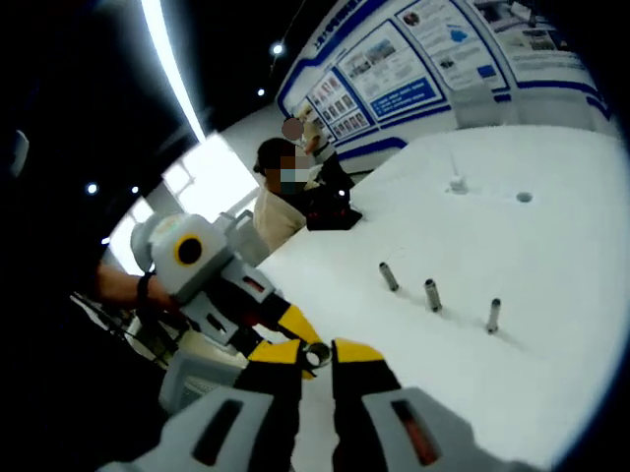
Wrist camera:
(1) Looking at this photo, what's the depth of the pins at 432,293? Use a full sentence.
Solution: From the viewpoint of this photo, the pins at 432,293 is 0.225 m away.
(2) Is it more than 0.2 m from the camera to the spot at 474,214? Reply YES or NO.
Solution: YES
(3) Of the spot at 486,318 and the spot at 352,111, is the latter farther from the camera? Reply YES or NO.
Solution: YES
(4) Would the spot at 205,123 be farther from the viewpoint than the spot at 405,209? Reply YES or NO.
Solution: YES
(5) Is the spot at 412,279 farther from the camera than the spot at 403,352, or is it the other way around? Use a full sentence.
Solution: Of the spot at 412,279 and the spot at 403,352, the one with the larger depth is the spot at 412,279.
